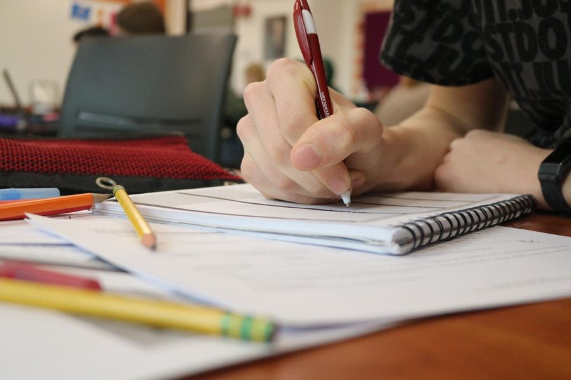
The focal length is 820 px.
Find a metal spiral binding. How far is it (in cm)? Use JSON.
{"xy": [467, 220], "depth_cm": 54.4}
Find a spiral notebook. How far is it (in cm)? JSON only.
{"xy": [333, 218], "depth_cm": 51.9}
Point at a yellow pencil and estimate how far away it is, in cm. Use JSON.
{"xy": [135, 217], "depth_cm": 50.2}
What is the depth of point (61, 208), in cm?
54.9
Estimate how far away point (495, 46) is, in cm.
79.6
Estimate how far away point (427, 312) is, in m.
0.40
